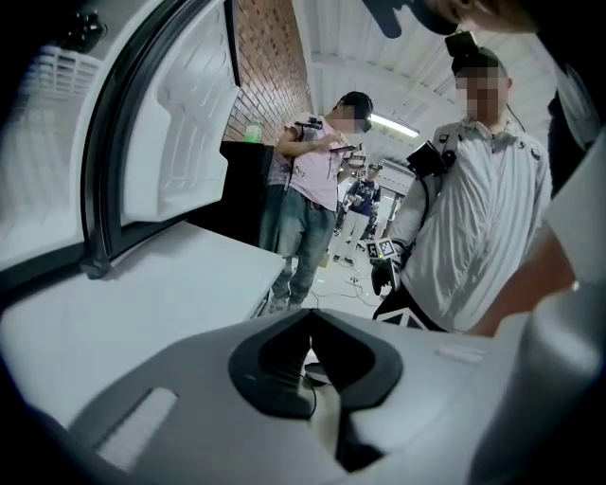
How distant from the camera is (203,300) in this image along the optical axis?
0.14 meters

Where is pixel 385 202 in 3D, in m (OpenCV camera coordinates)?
(2.432, -1.181, 4.000)

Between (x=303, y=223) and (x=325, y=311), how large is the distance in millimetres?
745

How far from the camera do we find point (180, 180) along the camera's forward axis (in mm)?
220

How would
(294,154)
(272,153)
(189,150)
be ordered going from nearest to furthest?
1. (189,150)
2. (272,153)
3. (294,154)

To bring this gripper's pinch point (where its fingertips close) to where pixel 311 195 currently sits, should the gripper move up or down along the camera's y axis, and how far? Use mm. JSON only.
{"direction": "up", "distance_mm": 301}

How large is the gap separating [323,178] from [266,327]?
79.5cm

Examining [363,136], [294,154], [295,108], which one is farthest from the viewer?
[363,136]

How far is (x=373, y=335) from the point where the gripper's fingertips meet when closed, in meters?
0.05

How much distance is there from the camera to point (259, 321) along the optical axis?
83mm

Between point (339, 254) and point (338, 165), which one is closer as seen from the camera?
point (338, 165)

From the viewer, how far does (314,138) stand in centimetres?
70.0

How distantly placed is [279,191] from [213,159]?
45.8cm

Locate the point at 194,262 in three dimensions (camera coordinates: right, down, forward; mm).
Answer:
(-184, 37, 198)

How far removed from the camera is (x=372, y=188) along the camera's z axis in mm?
2096

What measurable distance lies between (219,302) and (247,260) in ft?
0.39

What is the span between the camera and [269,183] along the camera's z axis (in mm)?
529

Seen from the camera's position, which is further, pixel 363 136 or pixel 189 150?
pixel 363 136

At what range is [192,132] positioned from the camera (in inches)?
7.95

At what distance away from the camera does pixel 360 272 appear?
7.184 ft

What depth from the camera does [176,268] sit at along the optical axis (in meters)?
0.17

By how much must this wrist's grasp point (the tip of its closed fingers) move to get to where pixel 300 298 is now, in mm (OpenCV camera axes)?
(-56, 400, 950)

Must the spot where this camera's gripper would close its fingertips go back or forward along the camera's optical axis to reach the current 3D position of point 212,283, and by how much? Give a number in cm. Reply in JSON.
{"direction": "forward", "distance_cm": 6.5}

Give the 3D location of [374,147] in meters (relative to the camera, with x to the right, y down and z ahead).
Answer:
(1.786, -2.467, 3.178)

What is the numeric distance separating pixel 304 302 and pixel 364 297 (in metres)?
0.79

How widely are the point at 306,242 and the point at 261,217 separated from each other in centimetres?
40.1

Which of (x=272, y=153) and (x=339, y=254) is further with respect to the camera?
(x=339, y=254)
